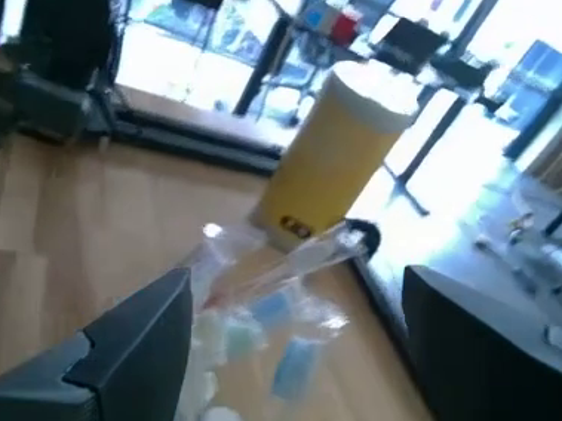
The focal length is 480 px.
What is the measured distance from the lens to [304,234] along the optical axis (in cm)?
57.4

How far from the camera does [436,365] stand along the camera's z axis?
9.2 centimetres

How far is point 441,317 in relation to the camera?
8.9 cm

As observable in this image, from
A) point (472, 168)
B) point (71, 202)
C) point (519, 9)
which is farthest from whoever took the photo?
point (472, 168)

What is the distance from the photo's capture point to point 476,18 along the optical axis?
12.511 feet

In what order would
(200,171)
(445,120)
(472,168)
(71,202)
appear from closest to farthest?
1. (71,202)
2. (200,171)
3. (445,120)
4. (472,168)

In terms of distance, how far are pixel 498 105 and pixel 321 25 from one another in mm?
1166

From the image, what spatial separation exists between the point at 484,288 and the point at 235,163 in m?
2.362

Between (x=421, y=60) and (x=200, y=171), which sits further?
(x=421, y=60)

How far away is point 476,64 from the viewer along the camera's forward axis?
109.57 inches

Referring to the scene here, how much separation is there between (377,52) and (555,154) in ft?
9.375

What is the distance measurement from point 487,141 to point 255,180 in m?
4.256

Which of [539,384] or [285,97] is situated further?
[285,97]

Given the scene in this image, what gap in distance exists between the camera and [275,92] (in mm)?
3362

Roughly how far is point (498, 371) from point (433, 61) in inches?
114.51

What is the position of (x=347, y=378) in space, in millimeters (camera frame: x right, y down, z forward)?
(63, 161, 466)

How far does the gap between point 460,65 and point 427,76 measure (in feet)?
0.986

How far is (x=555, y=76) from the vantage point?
4.218 m

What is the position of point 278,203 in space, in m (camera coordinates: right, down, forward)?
(-0.004, -0.008, 0.571)

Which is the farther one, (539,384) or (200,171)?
(200,171)

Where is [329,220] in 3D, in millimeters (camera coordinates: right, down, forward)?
(57, 11, 572)

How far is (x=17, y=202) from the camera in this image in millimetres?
437

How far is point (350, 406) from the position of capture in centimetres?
44.0
